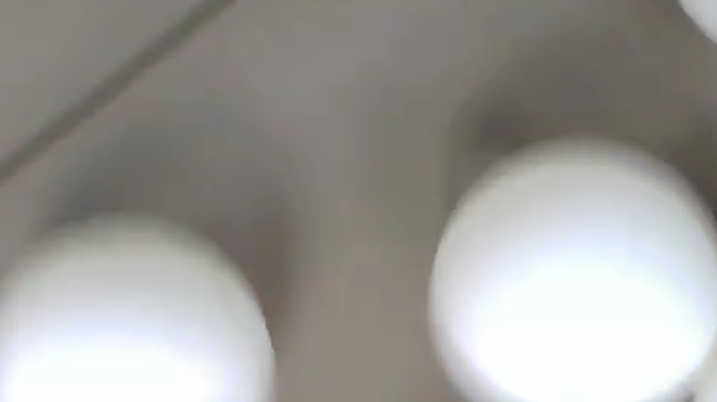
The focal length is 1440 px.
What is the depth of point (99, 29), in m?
0.22
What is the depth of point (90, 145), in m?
0.22
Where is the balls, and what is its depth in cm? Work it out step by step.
Pixel: (577, 291)
Opposite edges: (445, 225), (706, 359)
Apparent size = √((706 - 445)² + (359 - 225)²) = 293 px
Actual size ≈ 3.9 cm
Distance = focal length · actual size / apparent size = 1440 · 3.9 / 293 = 19.2 cm
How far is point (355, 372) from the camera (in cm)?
22.4
